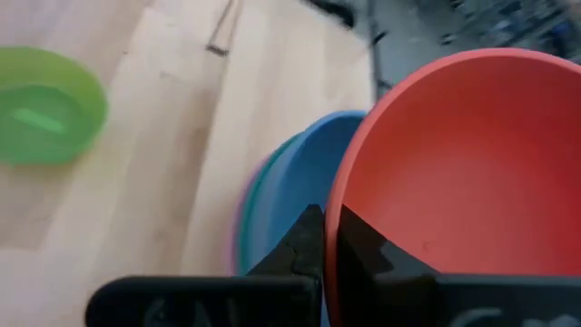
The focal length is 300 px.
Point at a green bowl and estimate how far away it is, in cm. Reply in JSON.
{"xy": [53, 101], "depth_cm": 31.7}
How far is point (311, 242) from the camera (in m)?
0.074
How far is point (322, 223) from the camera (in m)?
0.088
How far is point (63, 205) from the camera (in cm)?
29.4
